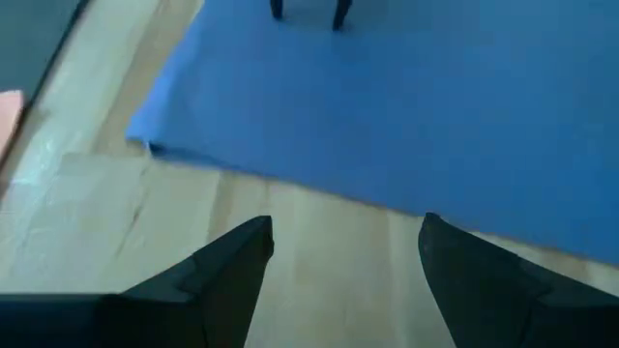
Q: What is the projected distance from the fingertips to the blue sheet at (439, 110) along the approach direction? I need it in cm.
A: About 9.6 cm.
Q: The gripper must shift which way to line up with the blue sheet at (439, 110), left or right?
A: For the blue sheet at (439, 110), it's right.
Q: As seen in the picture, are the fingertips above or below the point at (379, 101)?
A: The fingertips appear below the point at (379, 101) in the picture.
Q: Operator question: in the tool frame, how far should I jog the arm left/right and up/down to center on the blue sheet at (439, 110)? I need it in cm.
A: Shift 6.7 cm to the right and 2.8 cm up.
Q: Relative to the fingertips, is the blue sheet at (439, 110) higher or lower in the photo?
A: In the photo, the blue sheet at (439, 110) appears higher than the fingertips.
